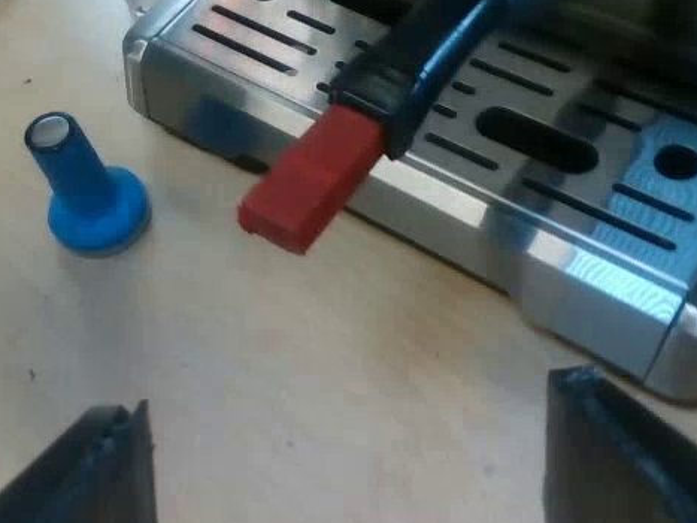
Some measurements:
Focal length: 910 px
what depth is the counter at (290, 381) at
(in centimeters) 41.3
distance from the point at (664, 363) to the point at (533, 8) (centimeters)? 18.0
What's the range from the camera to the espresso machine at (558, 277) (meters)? 0.370
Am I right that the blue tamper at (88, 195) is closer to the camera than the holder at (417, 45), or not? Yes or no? no
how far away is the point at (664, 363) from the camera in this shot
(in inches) 14.3
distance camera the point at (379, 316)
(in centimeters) 42.5
